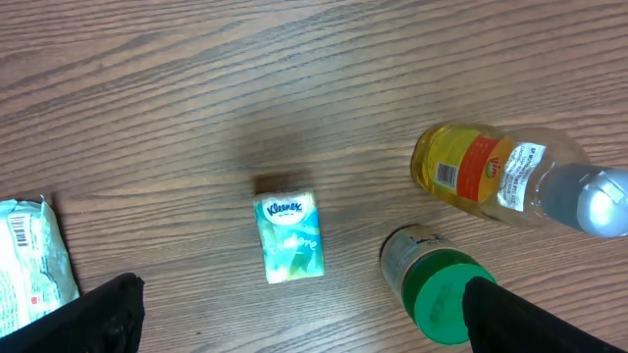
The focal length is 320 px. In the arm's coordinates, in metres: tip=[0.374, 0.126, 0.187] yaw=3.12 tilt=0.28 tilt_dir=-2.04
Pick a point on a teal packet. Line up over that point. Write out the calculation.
Teal packet: at (287, 211)
Going straight down, the gripper lands at: (285, 176)
Gap right in the image ~ 0.001 m
Gap up in the image ~ -0.024 m
Image right, in the arm's axes = (cos(yaw), sin(yaw)) = (cos(3.12), sin(3.12)) = (-1.000, 0.022)
Image up, in the arm's axes = (-sin(yaw), cos(yaw)) = (-0.022, -1.000)
Move = gap right * image right + gap up * image up = 0.001 * (-1.000, 0.022) + (-0.024) * (-0.022, -1.000) = (0.000, 0.024) m
Goal = tip + move = (0.374, 0.126) + (0.000, 0.024) = (0.374, 0.150) m
Length of the move = sqrt(0.000**2 + 0.024**2) = 0.024 m
Lined up already (within 0.02 m)? 0.024 >= 0.02, so no
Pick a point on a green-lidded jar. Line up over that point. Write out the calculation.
Green-lidded jar: at (428, 270)
Going straight down, the gripper lands at: (285, 176)
Gap right in the image ~ 0.099 m
Gap up in the image ~ -0.056 m
Image right, in the arm's axes = (cos(yaw), sin(yaw)) = (cos(3.12), sin(3.12)) = (-1.000, 0.022)
Image up, in the arm's axes = (-sin(yaw), cos(yaw)) = (-0.022, -1.000)
Move = gap right * image right + gap up * image up = 0.099 * (-1.000, 0.022) + (-0.056) * (-0.022, -1.000) = (-0.098, 0.058) m
Goal = tip + move = (0.374, 0.126) + (-0.098, 0.058) = (0.276, 0.184) m
Length of the move = sqrt((-0.098)**2 + 0.058**2) = 0.114 m
Lined up already (within 0.02 m)? 0.114 >= 0.02, so no
